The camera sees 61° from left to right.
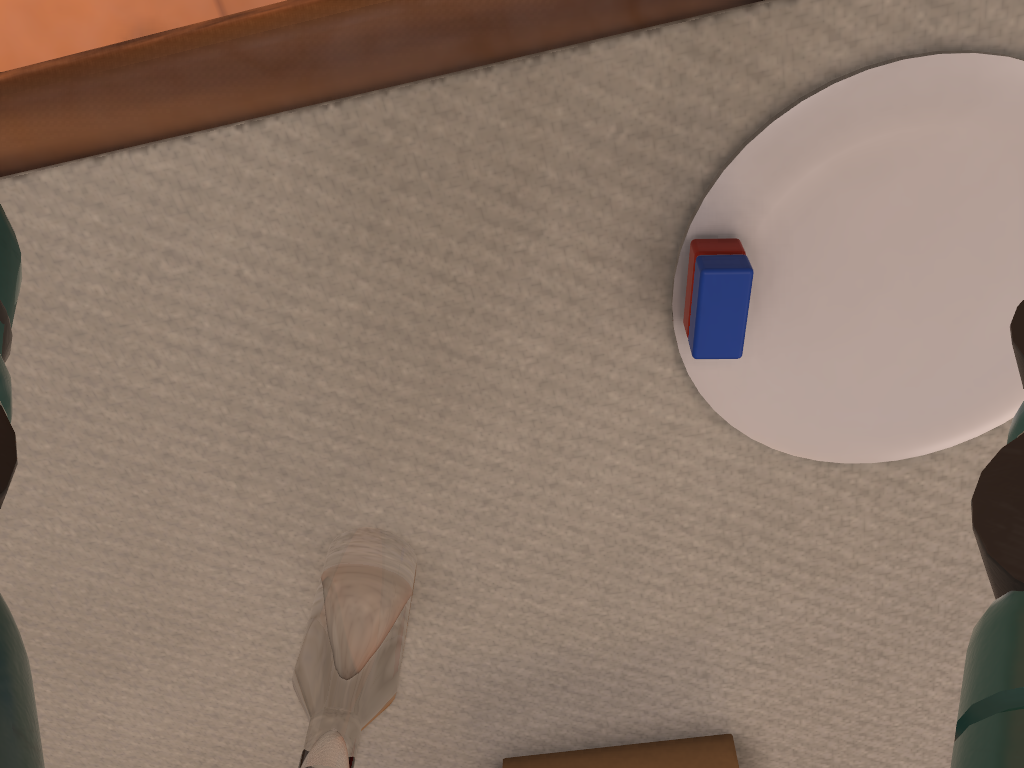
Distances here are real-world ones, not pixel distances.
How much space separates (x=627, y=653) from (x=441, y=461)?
0.844ft

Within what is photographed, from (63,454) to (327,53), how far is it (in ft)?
1.19

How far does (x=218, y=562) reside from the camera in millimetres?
699

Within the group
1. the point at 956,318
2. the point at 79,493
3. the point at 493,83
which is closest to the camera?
the point at 493,83

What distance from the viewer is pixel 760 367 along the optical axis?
0.58 meters

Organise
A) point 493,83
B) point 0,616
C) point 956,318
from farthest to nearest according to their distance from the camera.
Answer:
point 956,318 > point 493,83 > point 0,616

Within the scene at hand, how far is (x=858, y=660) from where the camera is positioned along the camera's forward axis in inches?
29.27

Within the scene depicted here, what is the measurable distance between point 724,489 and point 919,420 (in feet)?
0.46

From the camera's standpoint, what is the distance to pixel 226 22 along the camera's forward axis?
494 mm

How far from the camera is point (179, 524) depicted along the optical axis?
67.7 centimetres

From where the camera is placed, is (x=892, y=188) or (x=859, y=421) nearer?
(x=892, y=188)

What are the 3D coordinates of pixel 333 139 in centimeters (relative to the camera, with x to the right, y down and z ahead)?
(-10.3, -14.2, 50.2)

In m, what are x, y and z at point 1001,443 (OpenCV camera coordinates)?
(0.344, 0.042, 0.611)

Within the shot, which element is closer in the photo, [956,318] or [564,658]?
[956,318]

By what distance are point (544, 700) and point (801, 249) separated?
0.47m

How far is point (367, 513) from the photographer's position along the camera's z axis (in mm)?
665

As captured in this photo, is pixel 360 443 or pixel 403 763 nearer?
pixel 360 443

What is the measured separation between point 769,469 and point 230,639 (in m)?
0.47

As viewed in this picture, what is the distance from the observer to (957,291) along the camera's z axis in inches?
21.47

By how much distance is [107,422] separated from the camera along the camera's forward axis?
24.52 inches

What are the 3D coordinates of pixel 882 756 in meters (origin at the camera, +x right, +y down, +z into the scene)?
(0.349, 0.351, 0.819)

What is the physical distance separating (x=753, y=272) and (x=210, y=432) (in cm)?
39.1

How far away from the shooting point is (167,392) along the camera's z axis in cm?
60.7
